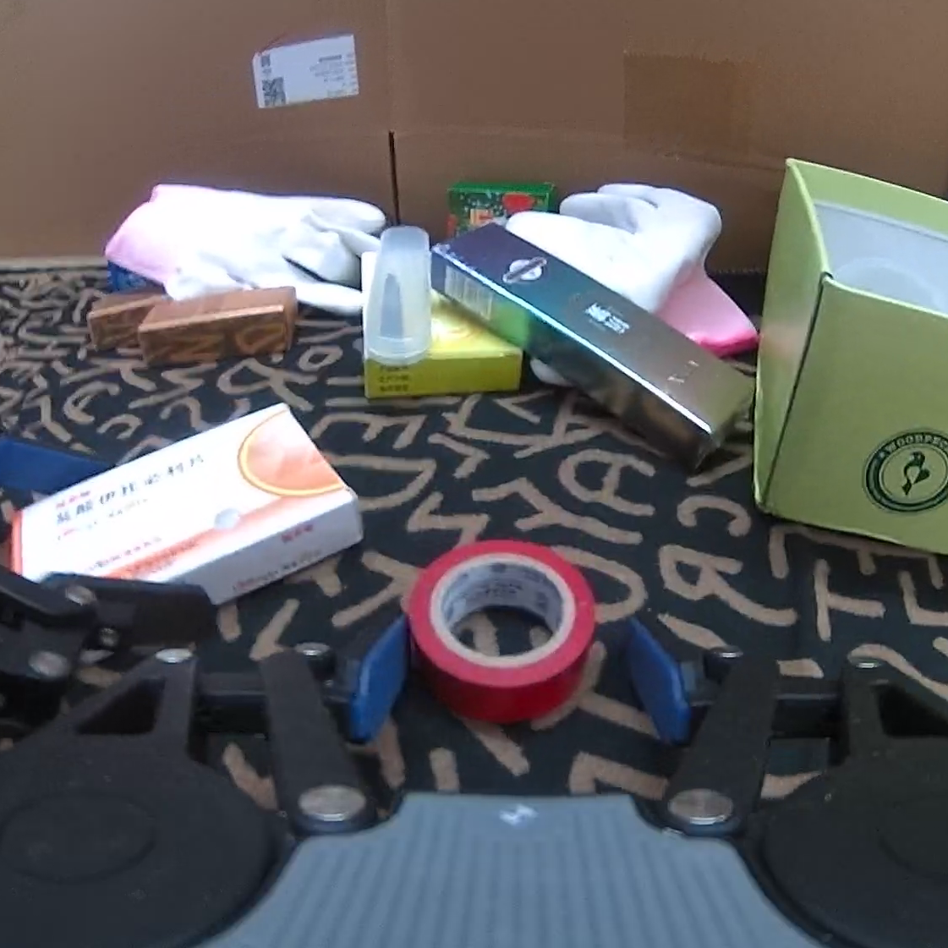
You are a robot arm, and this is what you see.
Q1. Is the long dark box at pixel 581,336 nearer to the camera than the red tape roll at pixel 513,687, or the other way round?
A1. That's the red tape roll.

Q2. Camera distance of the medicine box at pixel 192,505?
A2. I'd say 17.1 cm.

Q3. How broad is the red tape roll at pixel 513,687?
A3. It's about 4.1 cm across.

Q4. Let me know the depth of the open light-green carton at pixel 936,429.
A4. Its depth is about 15.6 cm.

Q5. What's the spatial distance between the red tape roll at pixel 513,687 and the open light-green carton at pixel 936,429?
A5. Roughly 14.1 cm in a straight line.

